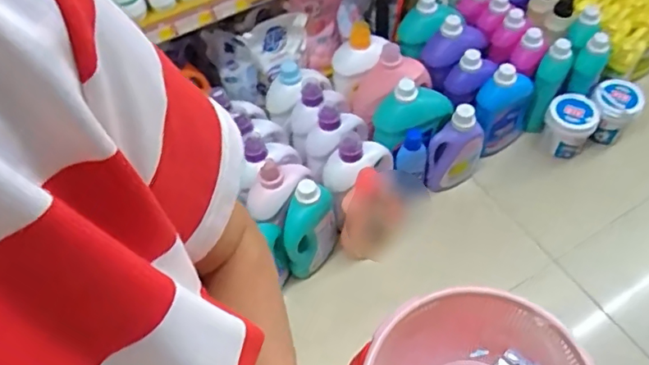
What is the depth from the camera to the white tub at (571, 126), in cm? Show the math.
Edge pixels: (571, 93), (571, 158)
Actual size parallel to the image plane ~ 19.6 cm
Apparent size = 158 - 93 = 65 px
Focal length ~ 540 px
Distance = focal length * actual size / apparent size = 540 * 19.6 / 65 = 162.8 cm
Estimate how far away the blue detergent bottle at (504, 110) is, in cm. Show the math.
Edge pixels: (509, 63), (483, 157)
Actual size parallel to the image plane ~ 28.3 cm
Apparent size = sqrt((509 - 483)**2 + (157 - 63)**2) = 98 px
Distance = focal length * actual size / apparent size = 540 * 28.3 / 98 = 155.9 cm
